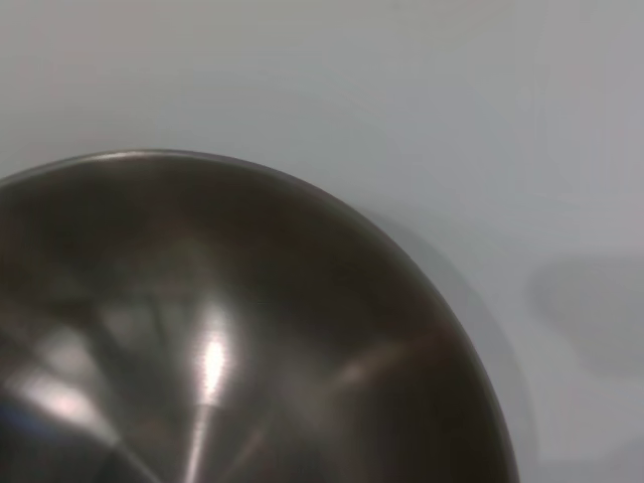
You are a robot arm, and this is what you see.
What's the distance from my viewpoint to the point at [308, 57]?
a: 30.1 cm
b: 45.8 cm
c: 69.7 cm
a

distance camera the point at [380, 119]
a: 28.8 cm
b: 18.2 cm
a

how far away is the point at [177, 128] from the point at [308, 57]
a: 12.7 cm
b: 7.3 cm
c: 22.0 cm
b

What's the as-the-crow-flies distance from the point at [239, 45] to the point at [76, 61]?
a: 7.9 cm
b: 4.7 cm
a

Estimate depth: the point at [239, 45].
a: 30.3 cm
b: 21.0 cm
a

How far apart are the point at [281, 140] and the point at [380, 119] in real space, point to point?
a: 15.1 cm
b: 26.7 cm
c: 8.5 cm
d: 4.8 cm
d

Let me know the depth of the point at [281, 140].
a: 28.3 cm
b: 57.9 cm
a

